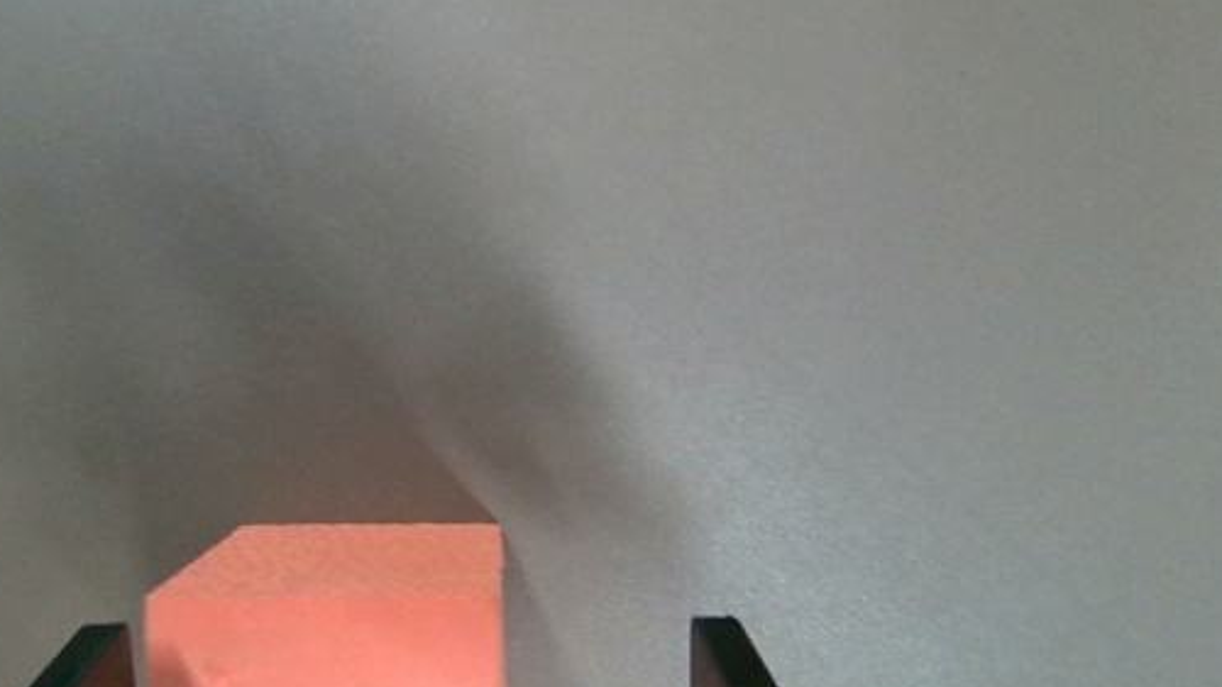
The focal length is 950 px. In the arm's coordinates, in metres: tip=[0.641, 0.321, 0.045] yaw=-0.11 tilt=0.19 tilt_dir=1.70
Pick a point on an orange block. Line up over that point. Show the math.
Orange block: pixel (328, 658)
Spot straight below the gripper: (415, 634)
Error right in the picture ≈ -0.014 m
Error up in the picture ≈ -0.003 m
Picture right, in the arm's axes = (cos(yaw), sin(yaw)) = (cos(-0.11), sin(-0.11)) = (0.994, -0.110)
Picture up, in the arm's axes = (-sin(yaw), cos(yaw)) = (0.110, 0.994)
Move = error right × picture right + error up × picture up = -0.014 × (0.994, -0.110) + (-0.003) × (0.110, 0.994) = (-0.014, -0.001) m
New position = tip + move = (0.641, 0.321) + (-0.014, -0.001) = (0.627, 0.320) m
Distance to move = √((-0.014)² + (-0.001)²) = 0.014 m
Lined up before the move (within 0.02 m)? 0.014 < 0.02, so yes
